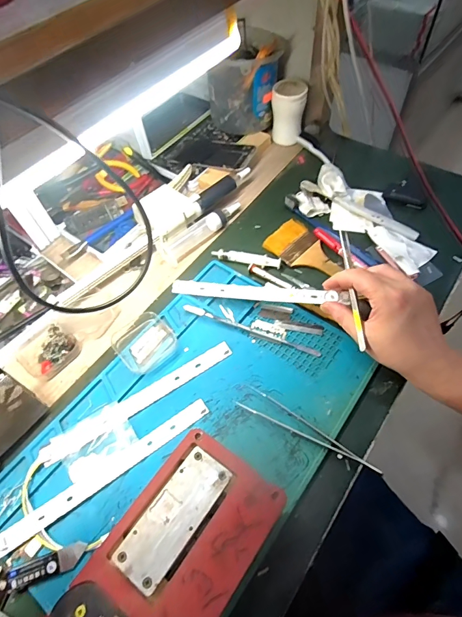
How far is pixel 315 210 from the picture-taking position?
53.8 cm

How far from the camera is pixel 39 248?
1.755 ft

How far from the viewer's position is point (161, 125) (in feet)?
2.367

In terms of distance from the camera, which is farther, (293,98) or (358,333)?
(293,98)

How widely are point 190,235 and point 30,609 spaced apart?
434 millimetres

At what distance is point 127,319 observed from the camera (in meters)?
0.461

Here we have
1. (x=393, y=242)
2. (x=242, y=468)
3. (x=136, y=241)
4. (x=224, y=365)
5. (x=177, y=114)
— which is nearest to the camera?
(x=242, y=468)

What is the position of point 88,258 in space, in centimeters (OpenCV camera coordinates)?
(-20.0, -6.9, 52.5)

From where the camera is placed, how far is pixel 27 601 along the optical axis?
31.1cm

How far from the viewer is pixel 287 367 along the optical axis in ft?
1.351

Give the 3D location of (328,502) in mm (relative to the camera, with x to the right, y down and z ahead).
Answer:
(90, 180, 335)

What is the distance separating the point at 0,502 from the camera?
0.356m

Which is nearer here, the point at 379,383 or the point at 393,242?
the point at 379,383

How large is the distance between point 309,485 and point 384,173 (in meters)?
0.474

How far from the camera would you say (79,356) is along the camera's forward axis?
44.2 centimetres

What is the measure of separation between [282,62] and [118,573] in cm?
70.8

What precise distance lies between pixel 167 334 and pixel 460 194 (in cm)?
48.9

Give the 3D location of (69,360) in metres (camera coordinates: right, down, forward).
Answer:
(-0.189, 0.062, 0.436)

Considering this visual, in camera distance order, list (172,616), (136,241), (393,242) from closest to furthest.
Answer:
(172,616)
(393,242)
(136,241)

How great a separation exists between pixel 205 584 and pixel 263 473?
0.112 m

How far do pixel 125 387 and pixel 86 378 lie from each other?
54mm

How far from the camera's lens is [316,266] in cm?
48.7

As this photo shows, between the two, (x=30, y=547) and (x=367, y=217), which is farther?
(x=367, y=217)
